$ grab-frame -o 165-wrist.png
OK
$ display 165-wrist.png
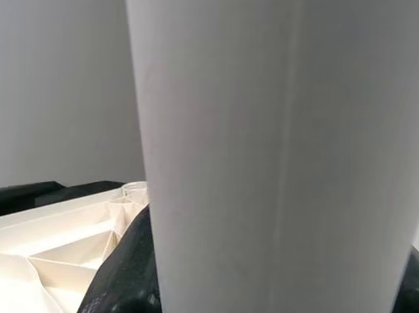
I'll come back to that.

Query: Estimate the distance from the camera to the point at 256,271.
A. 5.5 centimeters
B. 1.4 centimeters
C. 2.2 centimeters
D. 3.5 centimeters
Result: A.
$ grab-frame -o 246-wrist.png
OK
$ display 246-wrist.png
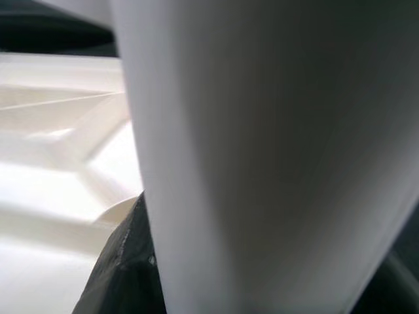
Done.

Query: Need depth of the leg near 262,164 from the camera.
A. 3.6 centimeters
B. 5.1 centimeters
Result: B.
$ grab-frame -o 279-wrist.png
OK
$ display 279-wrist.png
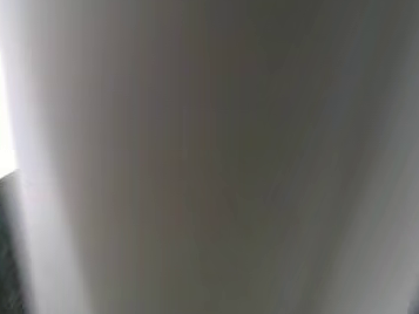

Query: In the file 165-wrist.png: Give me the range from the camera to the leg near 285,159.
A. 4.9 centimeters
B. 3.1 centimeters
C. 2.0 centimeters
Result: A.
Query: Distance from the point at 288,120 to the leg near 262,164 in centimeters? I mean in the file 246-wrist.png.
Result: 1.0 centimeters
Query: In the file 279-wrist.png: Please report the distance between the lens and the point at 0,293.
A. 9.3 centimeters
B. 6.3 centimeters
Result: B.
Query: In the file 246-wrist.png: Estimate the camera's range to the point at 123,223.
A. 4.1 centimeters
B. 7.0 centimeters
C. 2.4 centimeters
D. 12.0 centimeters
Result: B.
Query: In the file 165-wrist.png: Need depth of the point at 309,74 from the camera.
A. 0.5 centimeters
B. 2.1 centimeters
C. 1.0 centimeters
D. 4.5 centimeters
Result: D.
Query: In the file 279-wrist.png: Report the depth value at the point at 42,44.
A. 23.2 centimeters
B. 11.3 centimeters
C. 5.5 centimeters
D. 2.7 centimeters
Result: C.
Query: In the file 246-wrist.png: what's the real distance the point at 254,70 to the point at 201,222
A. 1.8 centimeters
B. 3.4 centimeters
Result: B.
